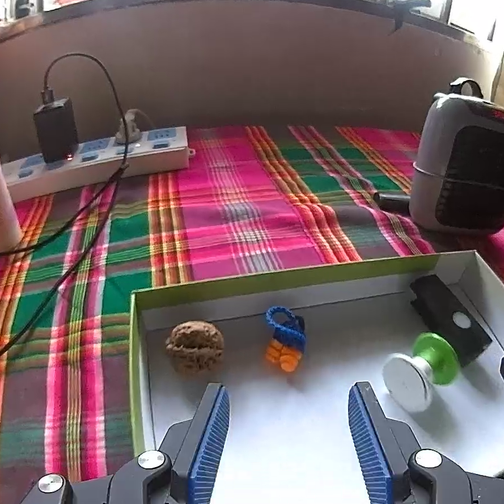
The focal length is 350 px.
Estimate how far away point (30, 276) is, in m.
0.225
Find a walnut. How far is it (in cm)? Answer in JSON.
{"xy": [195, 346], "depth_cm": 17.3}
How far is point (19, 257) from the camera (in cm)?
23.7
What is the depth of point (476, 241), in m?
0.311
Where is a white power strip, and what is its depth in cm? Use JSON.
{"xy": [163, 149], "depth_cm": 32.9}
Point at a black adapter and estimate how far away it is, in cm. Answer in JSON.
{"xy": [56, 128], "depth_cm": 28.2}
